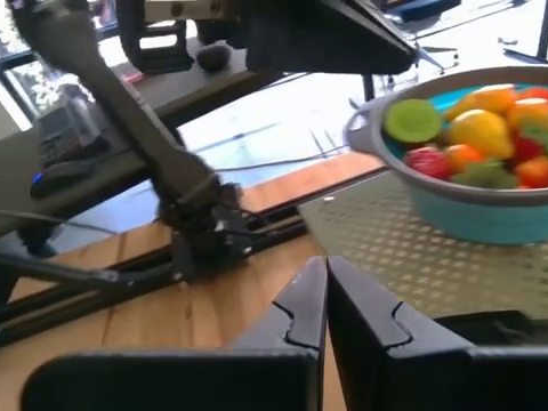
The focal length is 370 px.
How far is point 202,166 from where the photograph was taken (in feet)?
1.69

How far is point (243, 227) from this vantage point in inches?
23.17

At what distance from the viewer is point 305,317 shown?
0.07 metres

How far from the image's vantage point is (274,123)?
2896 millimetres

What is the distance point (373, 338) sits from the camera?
62 millimetres

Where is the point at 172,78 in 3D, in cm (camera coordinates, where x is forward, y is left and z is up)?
(94.3, 25.2, 32.0)

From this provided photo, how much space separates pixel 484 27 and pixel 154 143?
3.80m

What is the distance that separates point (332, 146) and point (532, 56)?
1722mm

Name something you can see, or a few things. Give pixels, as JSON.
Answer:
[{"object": "bowl", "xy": [516, 171]}]

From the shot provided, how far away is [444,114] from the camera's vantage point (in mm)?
338

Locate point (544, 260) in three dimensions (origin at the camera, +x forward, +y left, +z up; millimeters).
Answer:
(256, -196, -40)

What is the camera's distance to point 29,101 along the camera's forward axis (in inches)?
127.00

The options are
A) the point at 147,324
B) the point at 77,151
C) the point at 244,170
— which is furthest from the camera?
the point at 244,170

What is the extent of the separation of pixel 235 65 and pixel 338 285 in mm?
890

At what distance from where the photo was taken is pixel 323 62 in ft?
0.61

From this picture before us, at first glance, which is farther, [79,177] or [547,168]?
[79,177]

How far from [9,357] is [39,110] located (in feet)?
11.10

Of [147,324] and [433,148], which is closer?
[433,148]
